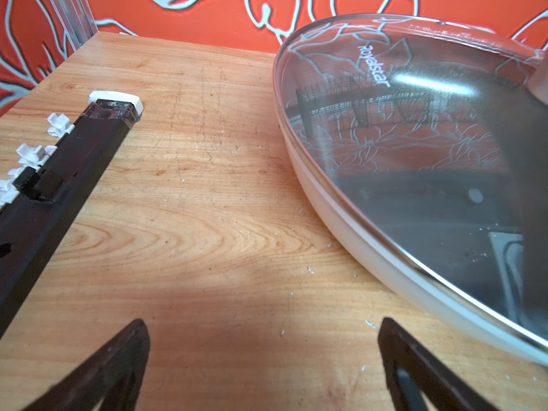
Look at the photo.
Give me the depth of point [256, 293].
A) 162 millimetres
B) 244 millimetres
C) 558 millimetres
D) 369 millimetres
A
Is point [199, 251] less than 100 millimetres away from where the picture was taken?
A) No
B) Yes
A
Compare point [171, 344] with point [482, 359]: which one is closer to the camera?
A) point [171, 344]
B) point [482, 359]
A
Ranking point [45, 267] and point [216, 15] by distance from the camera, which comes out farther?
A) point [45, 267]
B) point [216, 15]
B
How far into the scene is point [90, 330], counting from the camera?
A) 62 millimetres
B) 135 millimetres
B
